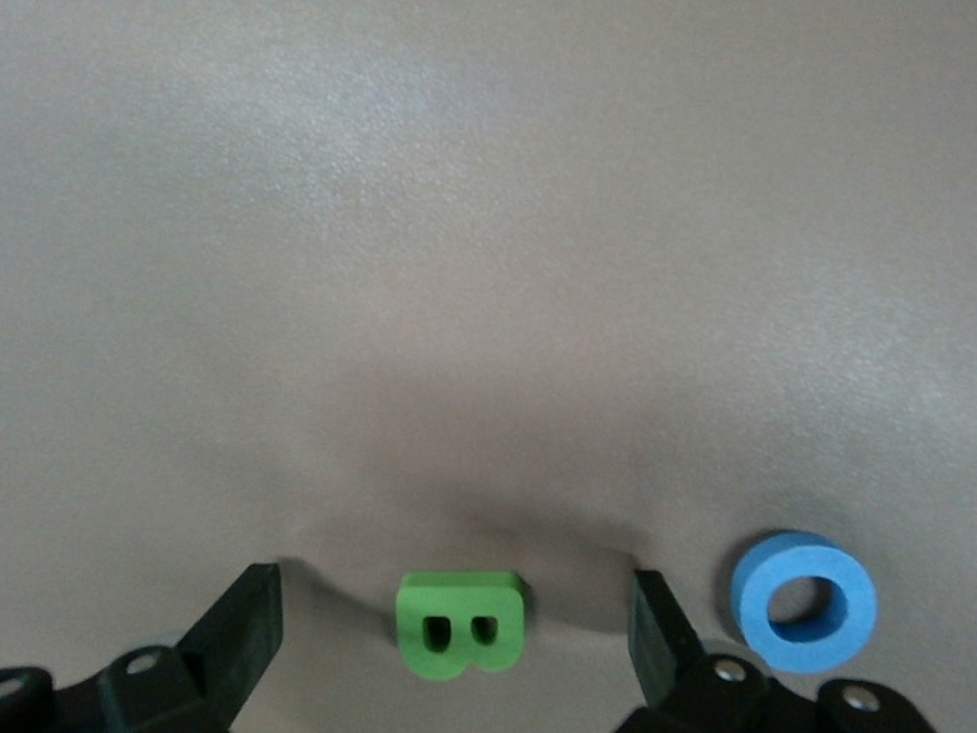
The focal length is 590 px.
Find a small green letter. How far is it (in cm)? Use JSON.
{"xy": [460, 619], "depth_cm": 14.3}
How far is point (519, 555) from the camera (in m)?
0.148
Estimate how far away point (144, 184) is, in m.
0.139
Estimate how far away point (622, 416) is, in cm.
14.3
